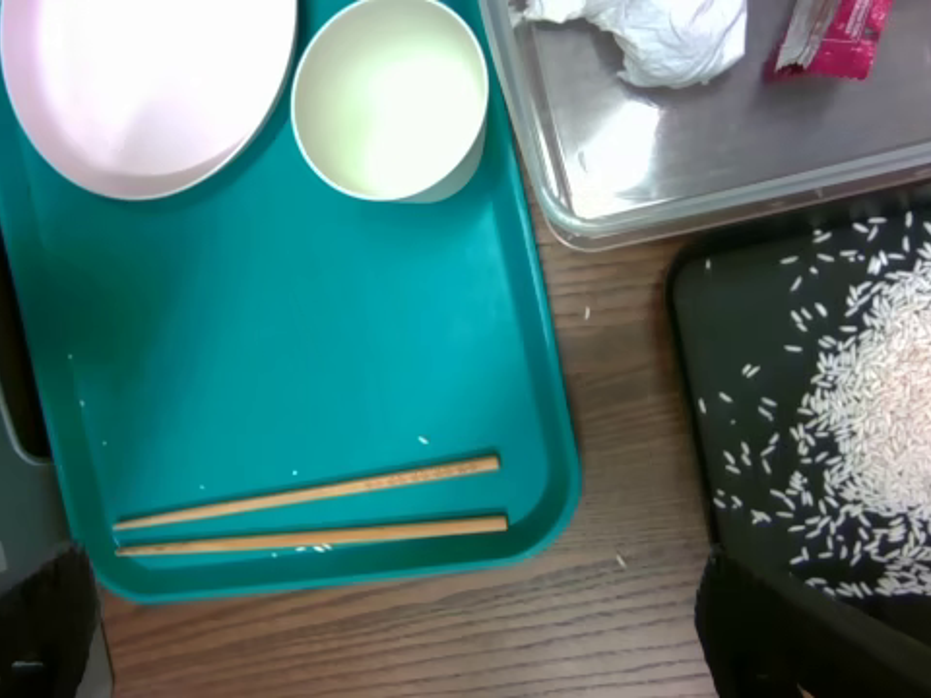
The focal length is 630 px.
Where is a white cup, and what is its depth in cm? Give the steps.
Position in the image: (392, 80)
Opposite edges: (291, 100), (487, 100)
Apparent span = 487 - 291 = 196 px
Real span ~ 7.6 cm
Depth = focal length * real span / apparent span = 630 * 7.6 / 196 = 24.4 cm
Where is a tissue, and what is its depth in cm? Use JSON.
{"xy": [677, 35], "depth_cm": 24.9}
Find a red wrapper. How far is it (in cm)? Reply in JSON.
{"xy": [833, 37], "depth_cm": 22.9}
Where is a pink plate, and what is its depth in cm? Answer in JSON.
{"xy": [142, 78], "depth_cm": 35.5}
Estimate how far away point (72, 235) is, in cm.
38.1
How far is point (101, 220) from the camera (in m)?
0.375
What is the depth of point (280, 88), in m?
0.330
